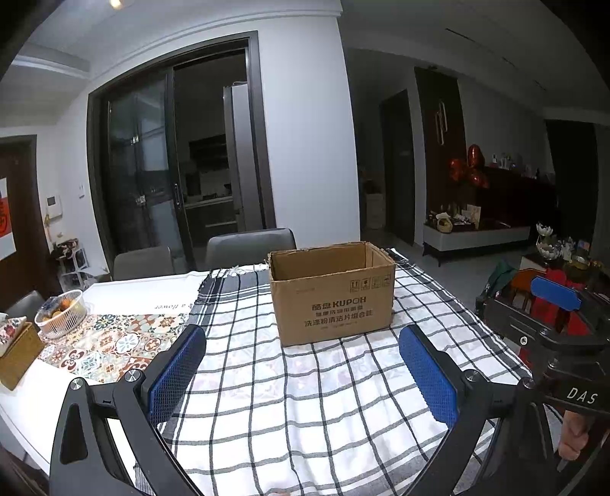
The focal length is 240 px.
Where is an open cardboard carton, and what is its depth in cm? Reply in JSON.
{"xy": [332, 294], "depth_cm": 40.9}
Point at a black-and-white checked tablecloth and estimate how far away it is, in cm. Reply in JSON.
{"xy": [305, 401], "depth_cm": 32.1}
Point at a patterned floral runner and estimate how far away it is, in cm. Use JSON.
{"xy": [114, 340], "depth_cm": 46.1}
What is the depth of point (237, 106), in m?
1.441
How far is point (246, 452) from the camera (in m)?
0.235
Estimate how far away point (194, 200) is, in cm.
349.6
